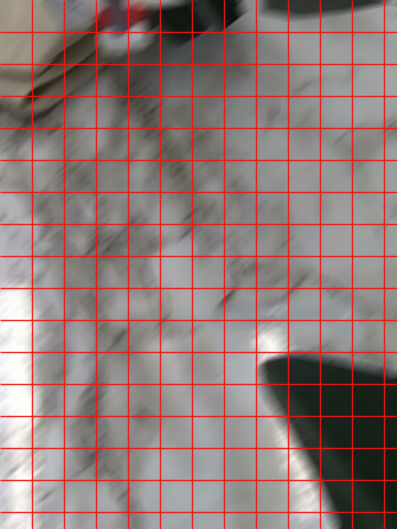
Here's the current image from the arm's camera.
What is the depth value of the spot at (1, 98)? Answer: 13.6in
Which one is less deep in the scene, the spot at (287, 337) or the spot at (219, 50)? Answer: The spot at (287, 337)
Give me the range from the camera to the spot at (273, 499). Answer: 10.7in
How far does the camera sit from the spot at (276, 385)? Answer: 5.5in
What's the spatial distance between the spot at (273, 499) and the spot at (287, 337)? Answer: 2.6in
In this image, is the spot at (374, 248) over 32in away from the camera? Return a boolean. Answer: False
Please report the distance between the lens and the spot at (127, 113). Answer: 14.5in
